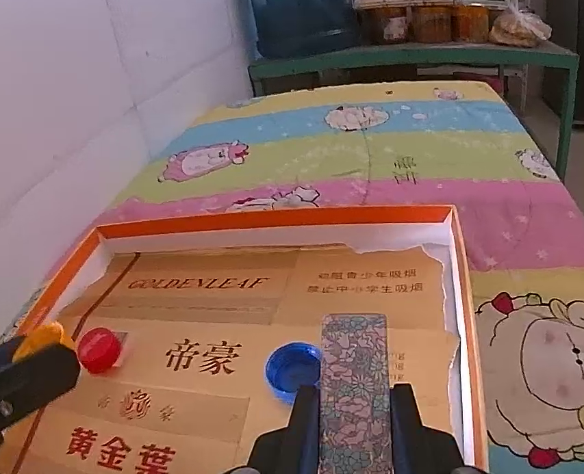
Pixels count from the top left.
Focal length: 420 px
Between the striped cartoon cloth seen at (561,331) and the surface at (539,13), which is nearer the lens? The striped cartoon cloth seen at (561,331)
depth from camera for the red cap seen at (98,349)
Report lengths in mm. 242 millimeters
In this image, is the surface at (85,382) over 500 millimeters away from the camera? Nope
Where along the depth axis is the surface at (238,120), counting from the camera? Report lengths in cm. 63.6 centimeters
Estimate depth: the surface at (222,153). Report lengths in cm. 52.6 centimeters
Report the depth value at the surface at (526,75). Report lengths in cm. 174.6 centimeters
